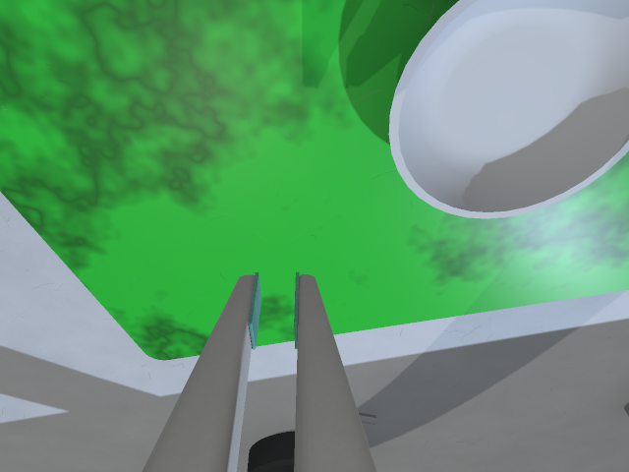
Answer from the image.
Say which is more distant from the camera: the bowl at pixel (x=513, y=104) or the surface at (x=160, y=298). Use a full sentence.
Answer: Comparing the surface at (x=160, y=298) and the bowl at pixel (x=513, y=104), the more distant object is the surface at (x=160, y=298).
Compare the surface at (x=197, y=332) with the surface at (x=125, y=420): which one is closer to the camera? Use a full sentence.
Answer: The nearer to the camera, of the surface at (x=197, y=332) and the surface at (x=125, y=420), is the surface at (x=197, y=332).
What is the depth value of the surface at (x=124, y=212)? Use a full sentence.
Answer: The surface at (x=124, y=212) lies at roughly 17.1 cm from the camera.
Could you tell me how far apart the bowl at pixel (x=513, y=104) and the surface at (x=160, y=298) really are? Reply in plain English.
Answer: Straight-line distance, the bowl at pixel (x=513, y=104) to the surface at (x=160, y=298): 17.5 cm.
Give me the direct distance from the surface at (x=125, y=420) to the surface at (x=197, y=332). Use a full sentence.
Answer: The surface at (x=125, y=420) and the surface at (x=197, y=332) are 12.9 cm apart.
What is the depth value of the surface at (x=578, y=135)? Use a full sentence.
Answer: The surface at (x=578, y=135) appears at a camera distance of 14.3 cm.
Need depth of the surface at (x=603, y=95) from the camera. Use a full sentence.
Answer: The estimated depth of the surface at (x=603, y=95) from the camera is 13.4 cm.
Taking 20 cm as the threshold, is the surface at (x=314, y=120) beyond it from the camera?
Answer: no
